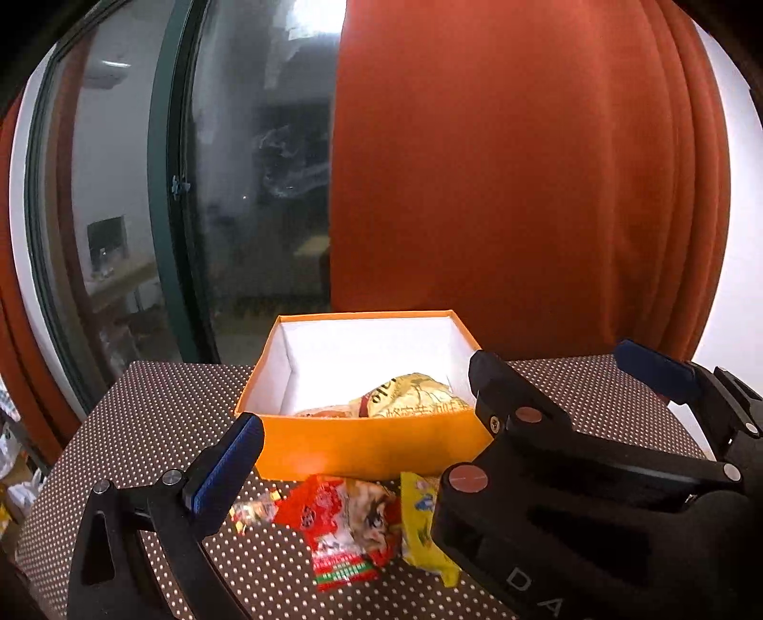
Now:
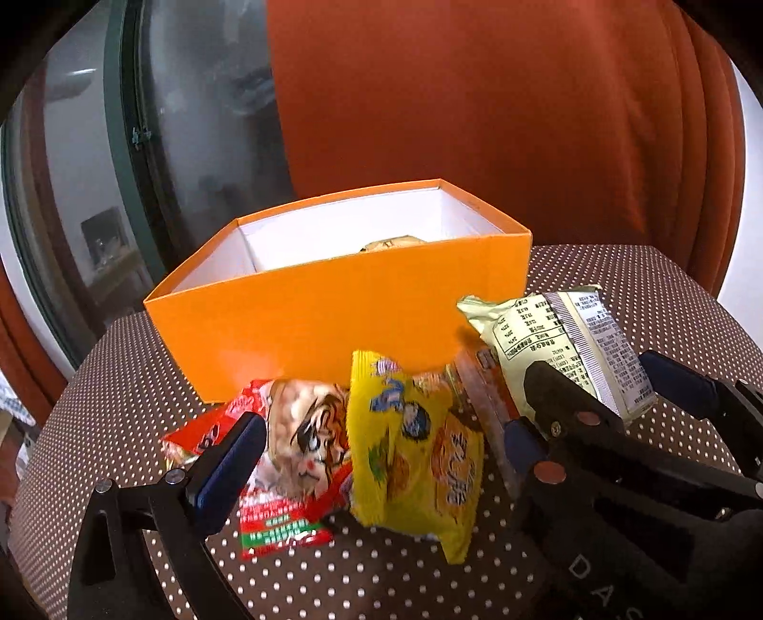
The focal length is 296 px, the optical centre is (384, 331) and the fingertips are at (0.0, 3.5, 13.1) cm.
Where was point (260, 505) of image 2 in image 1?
[328, 556]
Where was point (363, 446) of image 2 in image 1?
[414, 529]
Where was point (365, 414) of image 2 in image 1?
[412, 511]
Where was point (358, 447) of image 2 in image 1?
[411, 529]
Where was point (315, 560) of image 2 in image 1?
[366, 588]
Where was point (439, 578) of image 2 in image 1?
[440, 595]
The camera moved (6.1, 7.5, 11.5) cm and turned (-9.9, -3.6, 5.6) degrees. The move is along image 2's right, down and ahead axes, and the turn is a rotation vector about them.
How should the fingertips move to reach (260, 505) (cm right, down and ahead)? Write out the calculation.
Same point in image 1: (328, 556)
Lens distortion: too large to triangulate
Depth ≈ 15.9 cm
Right of the camera ≈ -8.2 cm
Down from the camera ≈ 11.5 cm
From the fingertips = (right, down, depth) - fingertips = (-8.2, 11.5, 15.9) - (0.0, 3.5, 13.1) = (-8.2, 8.0, 2.8) cm
Between the fingers? no
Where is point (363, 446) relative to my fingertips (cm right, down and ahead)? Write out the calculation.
Same point in image 1: (414, 529)
Lens distortion: too large to triangulate
Depth ≈ 11.6 cm
Right of the camera ≈ -0.9 cm
Down from the camera ≈ 4.8 cm
From the fingertips = (right, down, depth) - fingertips = (-0.9, 4.8, 11.6) - (0.0, 3.5, 13.1) = (-0.9, 1.3, -1.5) cm
Between the fingers? yes
